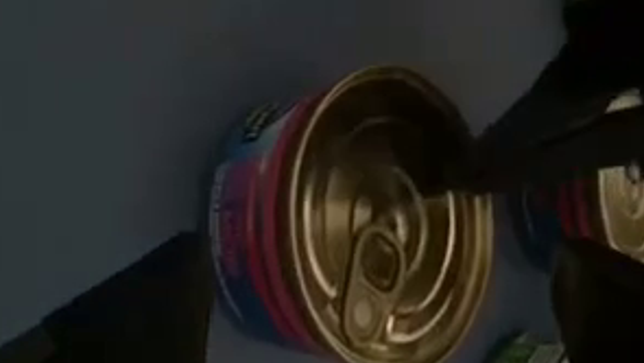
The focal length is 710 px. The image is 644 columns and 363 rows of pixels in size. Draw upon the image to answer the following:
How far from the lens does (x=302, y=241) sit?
186mm

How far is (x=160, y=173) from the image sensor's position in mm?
203

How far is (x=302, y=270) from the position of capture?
0.18 m

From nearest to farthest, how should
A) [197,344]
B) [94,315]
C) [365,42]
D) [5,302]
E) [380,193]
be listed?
[94,315] < [197,344] < [5,302] < [380,193] < [365,42]

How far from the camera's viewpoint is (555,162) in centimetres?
20.8

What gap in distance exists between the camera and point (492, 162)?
0.688ft

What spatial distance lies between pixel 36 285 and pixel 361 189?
0.292 feet

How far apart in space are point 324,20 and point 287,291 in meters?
0.11

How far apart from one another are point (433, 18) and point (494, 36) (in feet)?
0.15

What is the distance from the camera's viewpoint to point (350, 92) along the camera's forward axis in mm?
194

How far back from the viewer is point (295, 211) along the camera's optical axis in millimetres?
185

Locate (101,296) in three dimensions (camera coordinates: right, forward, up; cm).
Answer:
(-2.6, 8.3, -1.3)

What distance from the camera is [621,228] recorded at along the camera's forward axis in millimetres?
296

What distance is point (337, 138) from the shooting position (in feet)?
0.64

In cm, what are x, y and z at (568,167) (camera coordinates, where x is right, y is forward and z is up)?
(7.3, 20.8, 0.4)

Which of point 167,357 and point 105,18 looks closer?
point 167,357

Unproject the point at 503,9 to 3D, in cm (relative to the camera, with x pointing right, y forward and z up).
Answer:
(8.7, 33.5, 8.2)

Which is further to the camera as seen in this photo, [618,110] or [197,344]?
[618,110]

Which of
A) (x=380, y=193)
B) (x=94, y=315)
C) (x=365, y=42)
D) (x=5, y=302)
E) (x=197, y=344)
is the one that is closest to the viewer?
(x=94, y=315)

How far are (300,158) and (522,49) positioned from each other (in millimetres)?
200

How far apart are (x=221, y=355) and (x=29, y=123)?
87 mm

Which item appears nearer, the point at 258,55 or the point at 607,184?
the point at 258,55

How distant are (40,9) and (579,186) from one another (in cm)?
21.4
